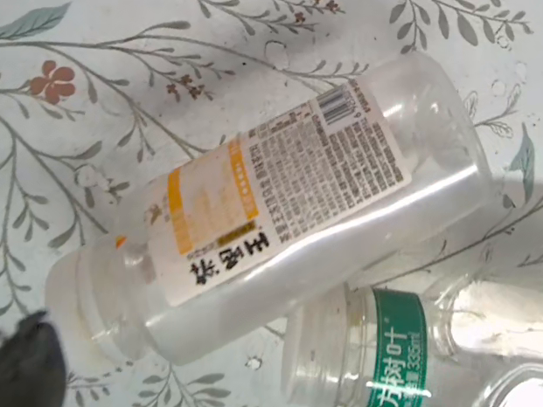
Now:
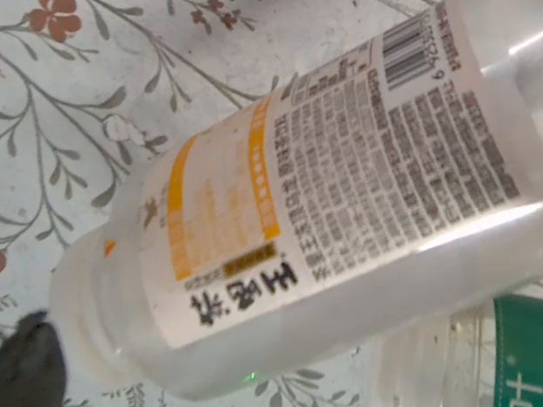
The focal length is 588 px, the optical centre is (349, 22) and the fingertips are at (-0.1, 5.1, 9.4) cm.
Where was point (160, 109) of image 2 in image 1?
[128, 160]
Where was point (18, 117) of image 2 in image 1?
out of view
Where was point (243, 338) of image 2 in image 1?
[226, 293]
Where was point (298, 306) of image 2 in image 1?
[268, 263]
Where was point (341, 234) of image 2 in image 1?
[299, 210]
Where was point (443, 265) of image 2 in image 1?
[360, 229]
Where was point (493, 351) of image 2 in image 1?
[375, 320]
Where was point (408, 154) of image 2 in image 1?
[342, 158]
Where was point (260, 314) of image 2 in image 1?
[241, 271]
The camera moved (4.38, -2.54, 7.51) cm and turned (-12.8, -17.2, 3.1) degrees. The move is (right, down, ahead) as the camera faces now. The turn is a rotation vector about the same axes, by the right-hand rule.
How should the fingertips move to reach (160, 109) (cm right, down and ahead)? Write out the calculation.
In image 1: (128, 160)
Lens distortion: small
With the camera's turn undone = (128, 160) rotated by (12.8, 17.2, -3.1) degrees = (321, 27)
Shift in x = 321 - 160 = 161 px
Pixels from centre = 321 - 349 = -28 px
Depth = (focal length · move right - pixels from centre · move ahead) / shift = (588 · 4.38 - (-28) · 7.51) / 161 = (2575.44 - (-210.28)) / 161 = 2785.72 / 161 = 17.3 cm
Right of the camera ≈ -5.5 cm
Down from the camera ≈ 2.4 cm
Offset = (right, down, depth) - fingertips = (-5.5, 2.4, 17.3) - (-0.1, 5.1, 9.4) = (-5.4, -2.7, 7.9) cm
Between the fingers? no
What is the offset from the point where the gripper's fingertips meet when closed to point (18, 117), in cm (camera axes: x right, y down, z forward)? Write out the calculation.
In image 1: out of view, so can't triangulate
Depth by eye ≈ 18.3 cm
Right of the camera ≈ -10.2 cm
Down from the camera ≈ 2.8 cm
Offset = (right, down, depth) - fingertips = (-10.2, 2.8, 18.3) - (-0.1, 5.1, 9.4) = (-10.1, -2.3, 8.9) cm
Between the fingers? no
